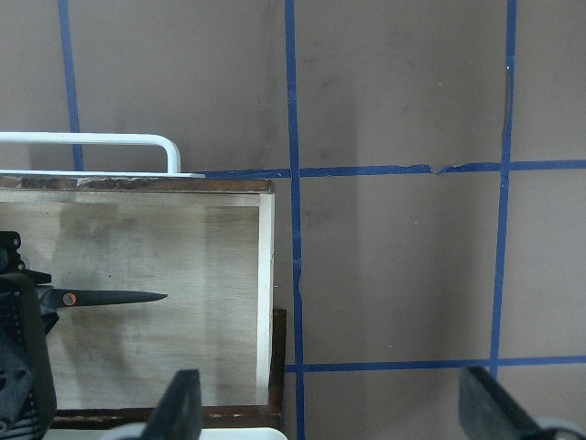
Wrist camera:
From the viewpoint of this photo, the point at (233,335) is 366 mm away.
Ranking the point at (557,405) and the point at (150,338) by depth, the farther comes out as the point at (557,405).
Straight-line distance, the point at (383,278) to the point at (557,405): 280 mm.
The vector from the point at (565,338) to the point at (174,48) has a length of 567 mm.
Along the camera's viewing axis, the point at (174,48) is 455 mm out.
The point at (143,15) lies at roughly 449 mm from the camera.
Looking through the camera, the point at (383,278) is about 499 mm away.
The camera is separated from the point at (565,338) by 512 mm.
